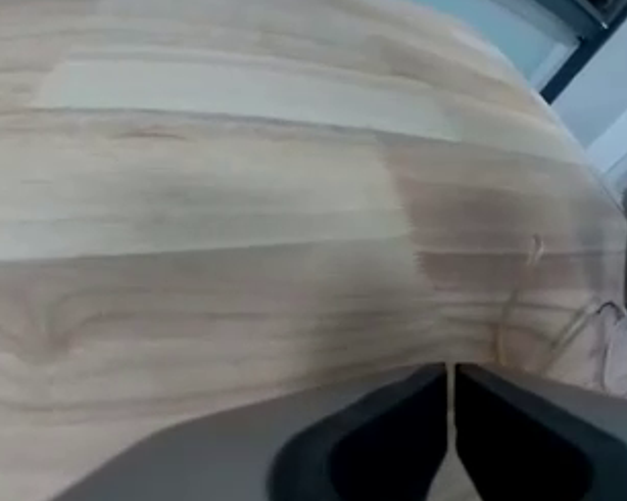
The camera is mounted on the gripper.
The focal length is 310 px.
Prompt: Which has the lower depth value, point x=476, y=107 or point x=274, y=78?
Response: Point x=274, y=78

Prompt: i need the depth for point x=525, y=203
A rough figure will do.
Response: Approximately 18 centimetres

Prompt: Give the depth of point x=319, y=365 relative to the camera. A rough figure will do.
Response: Approximately 11 centimetres

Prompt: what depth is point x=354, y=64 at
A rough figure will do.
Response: Approximately 22 centimetres

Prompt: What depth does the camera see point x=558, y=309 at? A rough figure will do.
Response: Approximately 13 centimetres

